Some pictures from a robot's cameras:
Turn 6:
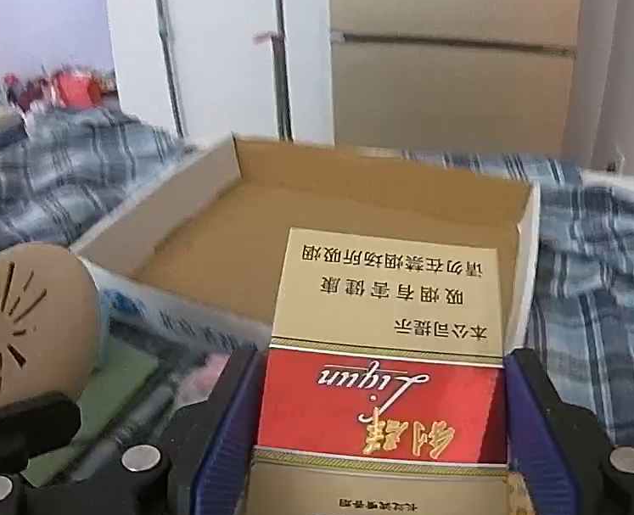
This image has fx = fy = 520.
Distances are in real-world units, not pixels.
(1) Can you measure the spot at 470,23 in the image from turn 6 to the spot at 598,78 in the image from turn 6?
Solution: 0.74 metres
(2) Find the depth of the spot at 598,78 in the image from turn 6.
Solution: 1.40 metres
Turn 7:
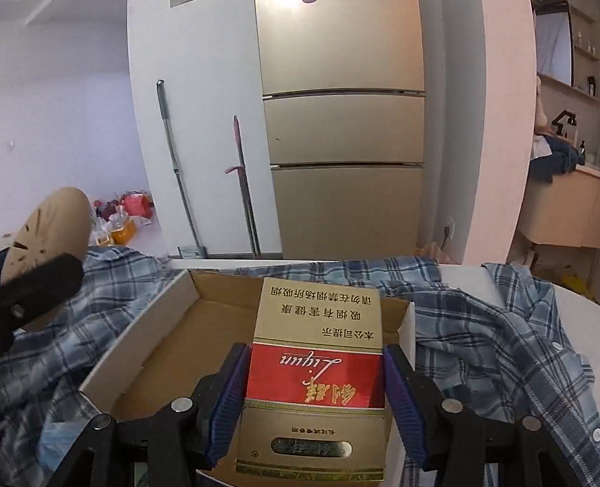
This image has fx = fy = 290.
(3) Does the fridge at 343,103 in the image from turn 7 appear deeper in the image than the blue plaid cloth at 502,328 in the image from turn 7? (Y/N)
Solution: Y
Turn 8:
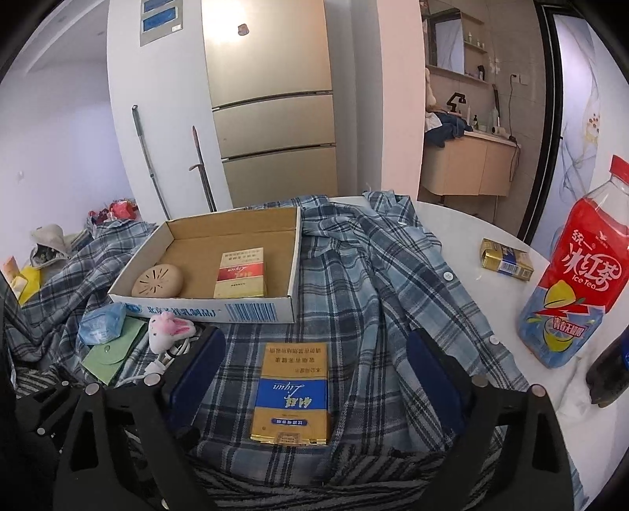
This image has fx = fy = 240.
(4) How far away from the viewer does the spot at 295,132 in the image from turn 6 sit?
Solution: 1.73 metres
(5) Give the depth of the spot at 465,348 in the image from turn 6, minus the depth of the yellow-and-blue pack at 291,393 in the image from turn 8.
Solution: -0.05 metres
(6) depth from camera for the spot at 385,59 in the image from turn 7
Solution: 0.75 metres
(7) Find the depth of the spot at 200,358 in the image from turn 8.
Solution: 0.08 metres
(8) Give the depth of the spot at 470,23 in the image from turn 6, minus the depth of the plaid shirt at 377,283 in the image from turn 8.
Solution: 0.69 metres
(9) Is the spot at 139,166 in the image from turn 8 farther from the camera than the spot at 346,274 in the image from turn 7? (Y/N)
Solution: Y
